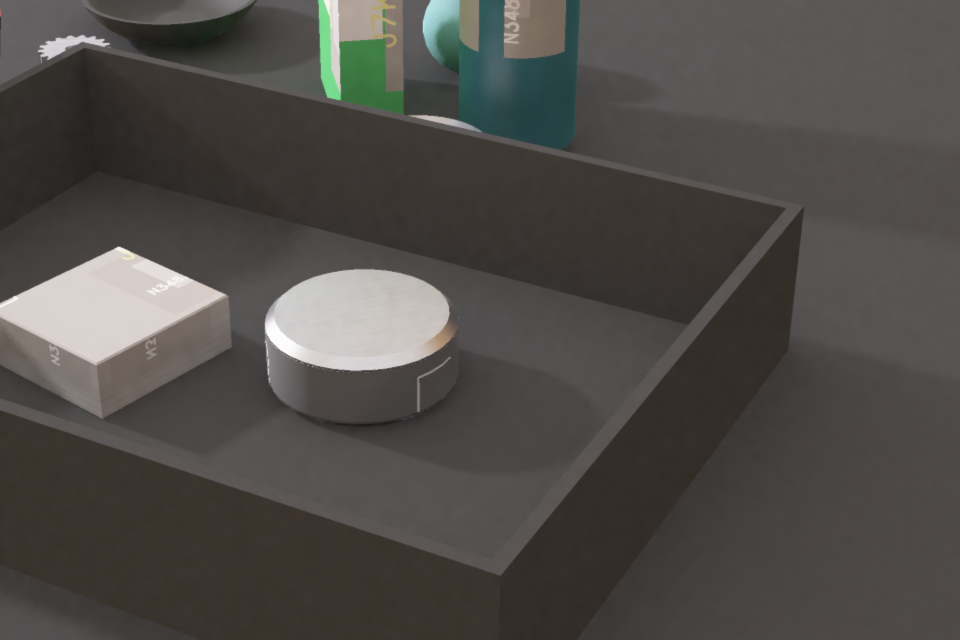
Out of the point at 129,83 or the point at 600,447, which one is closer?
the point at 600,447

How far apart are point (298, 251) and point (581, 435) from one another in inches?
8.35

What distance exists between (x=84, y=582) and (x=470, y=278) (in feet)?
0.94

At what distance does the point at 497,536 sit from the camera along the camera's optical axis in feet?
2.41

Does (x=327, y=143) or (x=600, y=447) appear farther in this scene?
(x=327, y=143)

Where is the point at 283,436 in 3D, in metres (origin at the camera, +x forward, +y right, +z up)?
(0.793, -0.084, -0.050)

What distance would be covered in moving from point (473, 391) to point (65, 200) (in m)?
0.28

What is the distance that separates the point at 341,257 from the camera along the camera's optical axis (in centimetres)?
93.2

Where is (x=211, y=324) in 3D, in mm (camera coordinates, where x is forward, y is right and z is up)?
(838, -121, -2)

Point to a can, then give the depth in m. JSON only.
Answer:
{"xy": [362, 347], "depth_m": 0.790}

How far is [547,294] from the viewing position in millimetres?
902

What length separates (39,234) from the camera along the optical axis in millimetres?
949

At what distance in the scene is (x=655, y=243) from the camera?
2.842ft

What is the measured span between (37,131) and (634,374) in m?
0.34

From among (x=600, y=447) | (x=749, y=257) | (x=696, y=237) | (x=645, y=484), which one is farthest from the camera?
(x=696, y=237)

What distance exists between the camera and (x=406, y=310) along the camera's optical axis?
2.681 ft

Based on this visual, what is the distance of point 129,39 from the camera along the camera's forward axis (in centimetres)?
116.9

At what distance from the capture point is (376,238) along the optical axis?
3.094 feet
